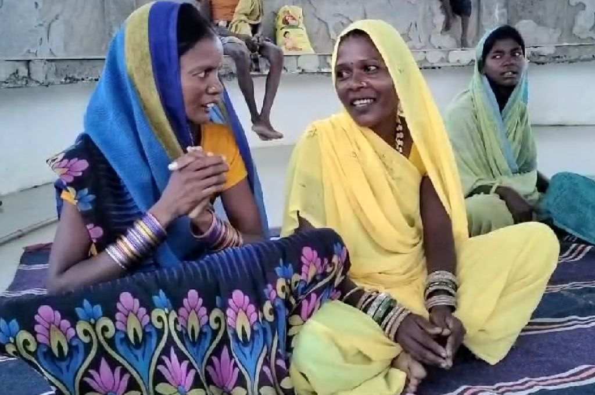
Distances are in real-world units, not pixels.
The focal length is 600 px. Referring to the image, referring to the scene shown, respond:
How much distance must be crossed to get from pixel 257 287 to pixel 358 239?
447 millimetres

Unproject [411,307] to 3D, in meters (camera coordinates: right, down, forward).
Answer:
(0.29, 0.28, 1.56)

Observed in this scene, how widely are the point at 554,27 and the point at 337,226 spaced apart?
6865mm

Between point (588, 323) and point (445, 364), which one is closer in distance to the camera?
point (445, 364)

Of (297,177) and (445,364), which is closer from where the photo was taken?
(445,364)

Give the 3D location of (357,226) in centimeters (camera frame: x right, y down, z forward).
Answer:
(16, 8, 164)

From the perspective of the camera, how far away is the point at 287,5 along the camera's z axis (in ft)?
22.3

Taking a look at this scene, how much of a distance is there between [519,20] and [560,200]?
5684 millimetres

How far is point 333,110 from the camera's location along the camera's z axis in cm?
599

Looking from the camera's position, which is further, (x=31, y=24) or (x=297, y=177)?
(x=31, y=24)

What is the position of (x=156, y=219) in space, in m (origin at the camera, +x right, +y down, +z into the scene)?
(-0.31, 0.05, 1.32)

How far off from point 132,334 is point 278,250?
0.34 meters

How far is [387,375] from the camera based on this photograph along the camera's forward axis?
139 centimetres

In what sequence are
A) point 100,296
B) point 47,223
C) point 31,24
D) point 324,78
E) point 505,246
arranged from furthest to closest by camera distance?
point 324,78
point 31,24
point 47,223
point 505,246
point 100,296

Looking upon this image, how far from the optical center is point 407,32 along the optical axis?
24.2 feet

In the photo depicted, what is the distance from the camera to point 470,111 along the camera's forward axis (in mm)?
2789

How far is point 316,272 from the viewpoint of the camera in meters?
1.36

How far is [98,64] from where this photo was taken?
14.1 feet

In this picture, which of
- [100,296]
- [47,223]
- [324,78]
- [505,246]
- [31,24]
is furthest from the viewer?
[324,78]

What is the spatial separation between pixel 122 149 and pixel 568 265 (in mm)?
1732

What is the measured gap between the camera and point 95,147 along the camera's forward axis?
140 cm

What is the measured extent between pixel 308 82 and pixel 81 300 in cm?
500

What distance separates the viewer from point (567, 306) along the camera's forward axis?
1.85 m
